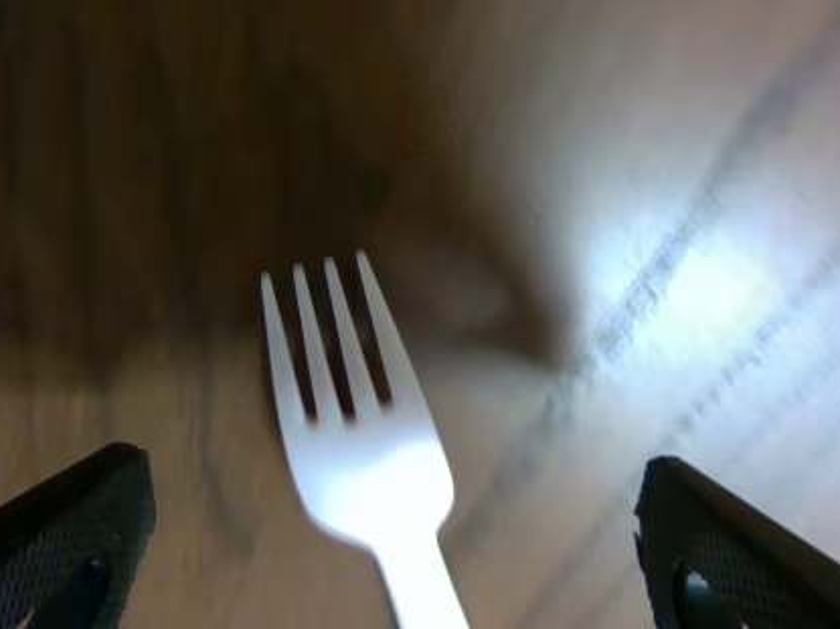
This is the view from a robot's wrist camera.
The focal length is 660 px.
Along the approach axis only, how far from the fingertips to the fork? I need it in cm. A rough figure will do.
2 centimetres

